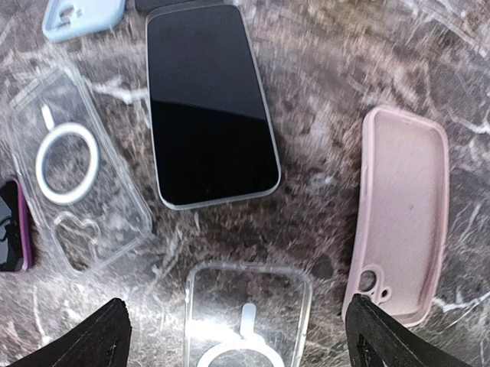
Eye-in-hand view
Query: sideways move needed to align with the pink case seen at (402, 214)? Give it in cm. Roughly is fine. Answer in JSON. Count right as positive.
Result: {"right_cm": 11}
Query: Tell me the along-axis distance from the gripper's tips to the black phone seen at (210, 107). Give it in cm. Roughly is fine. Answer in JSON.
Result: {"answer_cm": 10}
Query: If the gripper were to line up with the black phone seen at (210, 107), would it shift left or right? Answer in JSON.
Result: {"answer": "left"}
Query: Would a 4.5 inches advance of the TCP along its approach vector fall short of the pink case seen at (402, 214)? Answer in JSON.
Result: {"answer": false}
